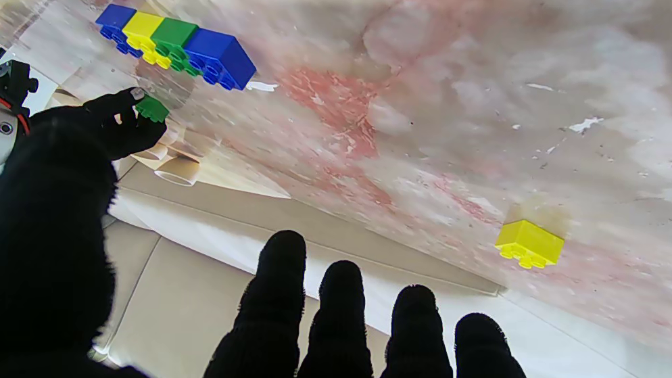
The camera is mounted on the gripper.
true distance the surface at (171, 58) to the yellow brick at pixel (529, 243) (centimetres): 27.6
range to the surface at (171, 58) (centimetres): 24.0
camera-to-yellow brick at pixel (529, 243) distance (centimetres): 26.5
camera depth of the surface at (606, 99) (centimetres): 14.1
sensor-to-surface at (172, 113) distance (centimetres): 45.2
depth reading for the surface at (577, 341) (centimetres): 43.5
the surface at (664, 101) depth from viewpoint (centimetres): 13.1
